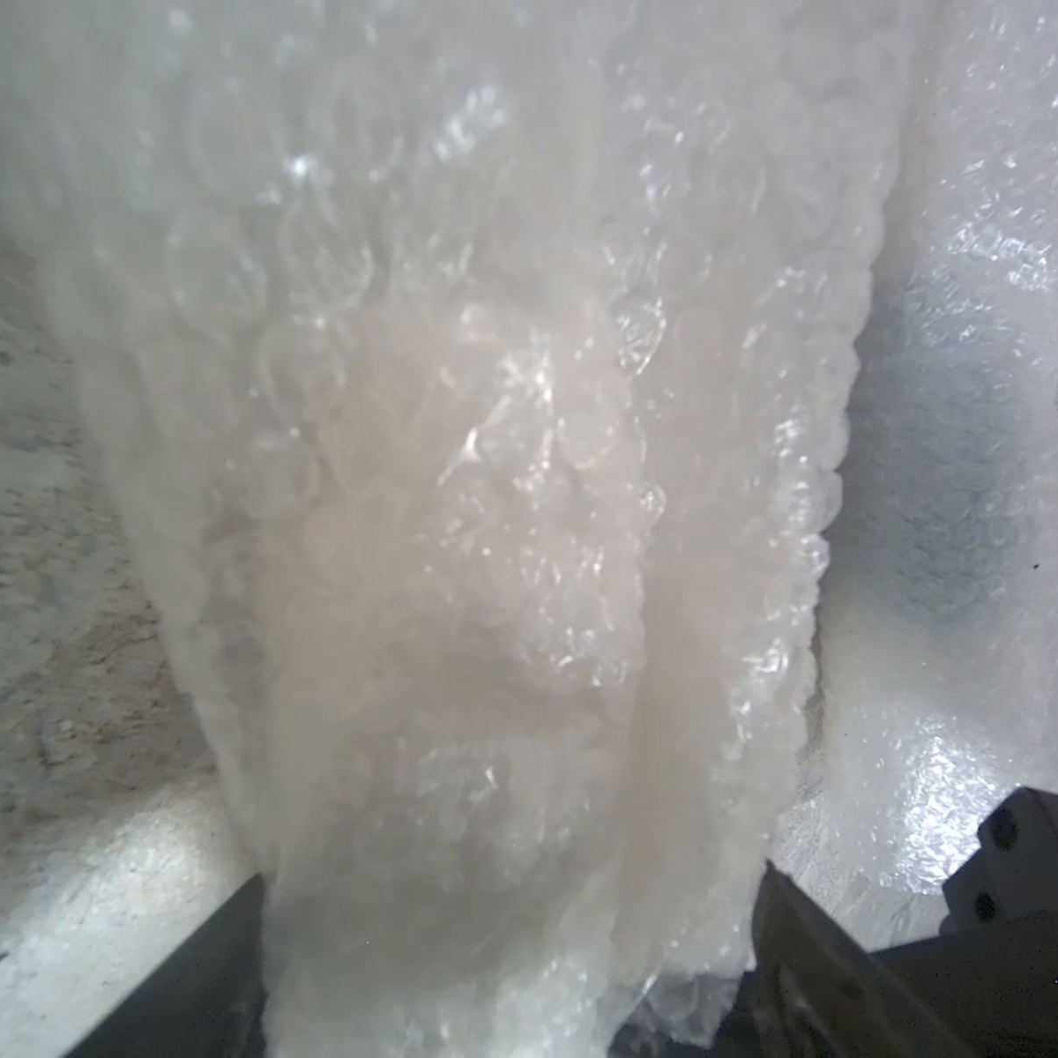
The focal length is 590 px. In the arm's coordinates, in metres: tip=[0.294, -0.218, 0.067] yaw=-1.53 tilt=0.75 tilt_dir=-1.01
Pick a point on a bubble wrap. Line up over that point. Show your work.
Bubble wrap: at (957, 718)
Spot straight below the gripper: (405, 763)
Gap right in the picture ≈ 0.200 m
Gap up in the picture ≈ -0.028 m (as if seen from straight overhead; perspective puts the point's pixel above the landing spot)
Picture right, in the arm's axes = (cos(yaw), sin(yaw)) = (cos(-1.53), sin(-1.53)) = (0.041, -0.999)
Picture up, in the arm's axes = (-sin(yaw), cos(yaw)) = (0.999, 0.041)
Move = gap right × picture right + gap up × picture up = 0.200 × (0.041, -0.999) + (-0.028) × (0.999, 0.041) = (-0.020, -0.201) m
New position = tip + move = (0.294, -0.218) + (-0.020, -0.201) = (0.274, -0.419) m
Length of the move = √((-0.020)² + (-0.201)²) = 0.202 m
Lined up before moving (within 0.02 m)? 0.202 ≥ 0.02, so no
